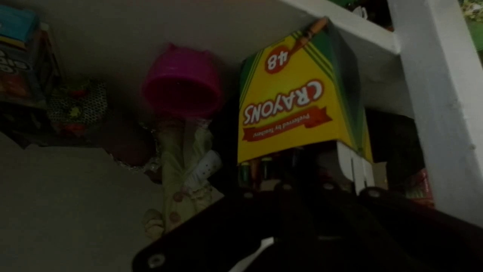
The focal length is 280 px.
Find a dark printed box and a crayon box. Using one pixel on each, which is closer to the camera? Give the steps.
Dark printed box: at (19, 76), depth ≈ 19.2 cm
Crayon box: at (286, 102), depth ≈ 16.7 cm
Depths: 16.7 < 19.2
Closer to the camera: crayon box
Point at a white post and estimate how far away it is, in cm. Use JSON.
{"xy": [449, 113], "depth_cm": 16.6}
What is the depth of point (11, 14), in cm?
16.3
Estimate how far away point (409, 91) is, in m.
0.194
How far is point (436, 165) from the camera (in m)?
0.167
